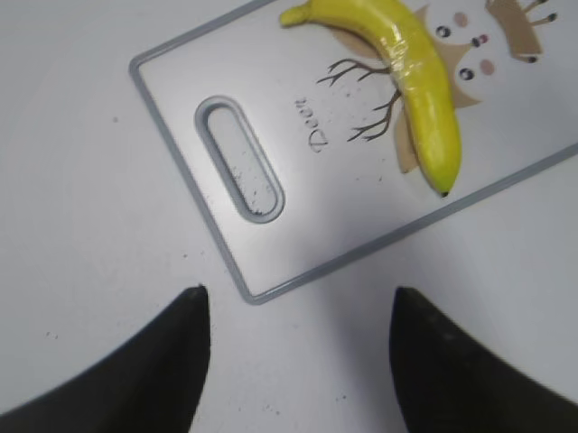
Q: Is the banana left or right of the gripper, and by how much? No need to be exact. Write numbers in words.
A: Right: sixty-three millimetres
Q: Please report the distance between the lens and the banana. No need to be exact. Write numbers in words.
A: Three hundred twenty millimetres
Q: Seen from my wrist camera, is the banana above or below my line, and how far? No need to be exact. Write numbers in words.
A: Up: eighty-one millimetres
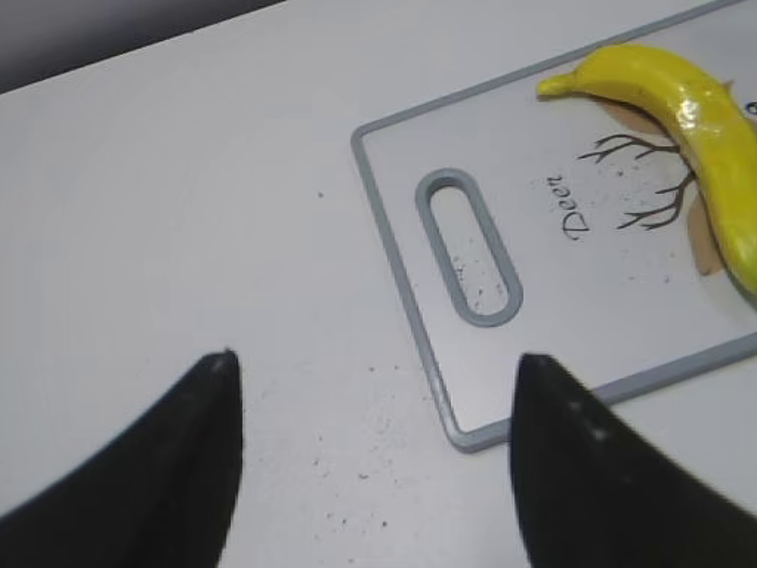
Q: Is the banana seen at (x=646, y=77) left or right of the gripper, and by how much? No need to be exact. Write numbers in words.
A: Right: one hundred sixty-six millimetres
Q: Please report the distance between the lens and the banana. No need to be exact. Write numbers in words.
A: Four hundred forty-one millimetres
